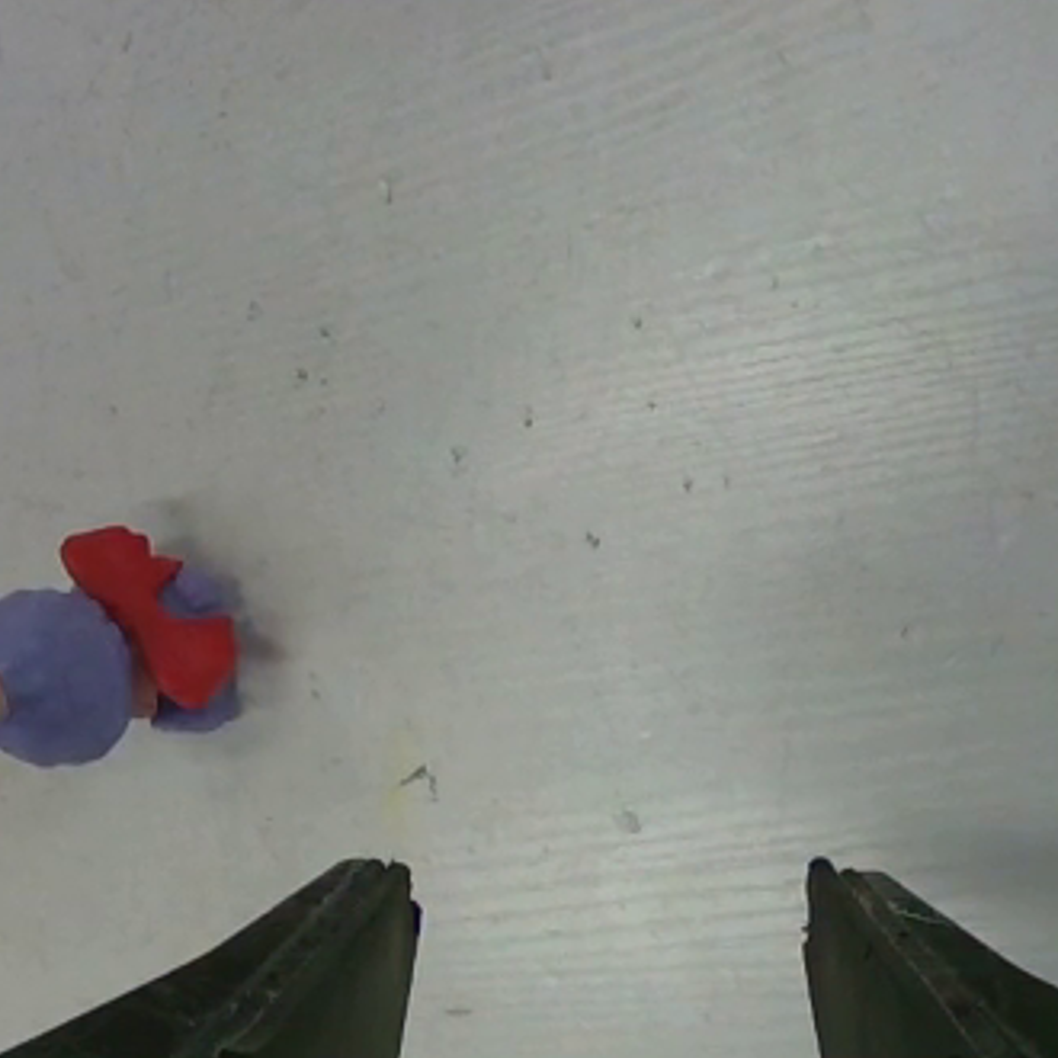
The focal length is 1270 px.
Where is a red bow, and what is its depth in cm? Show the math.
Pixel: (187, 655)
Opposite edges: (97, 531), (219, 688)
Apparent size = sqrt((219 - 97)^2 + (688 - 531)^2) = 199 px
Actual size ≈ 4.0 cm
Depth = focal length * actual size / apparent size = 1270 * 4.0 / 199 = 25.5 cm
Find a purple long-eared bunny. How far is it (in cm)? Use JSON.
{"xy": [46, 671], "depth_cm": 22.7}
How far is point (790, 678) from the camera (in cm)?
22.9
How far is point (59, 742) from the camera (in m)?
0.229
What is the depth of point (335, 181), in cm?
24.8
